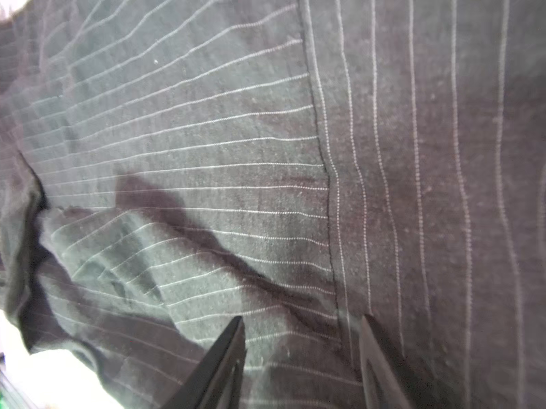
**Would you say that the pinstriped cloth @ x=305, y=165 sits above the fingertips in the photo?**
yes

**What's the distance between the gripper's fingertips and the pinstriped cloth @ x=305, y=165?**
approximately 6.7 centimeters

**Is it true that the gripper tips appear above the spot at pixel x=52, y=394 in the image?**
yes

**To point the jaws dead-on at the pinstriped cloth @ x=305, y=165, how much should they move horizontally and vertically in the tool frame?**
right: 0.3 centimeters, up: 5.2 centimeters

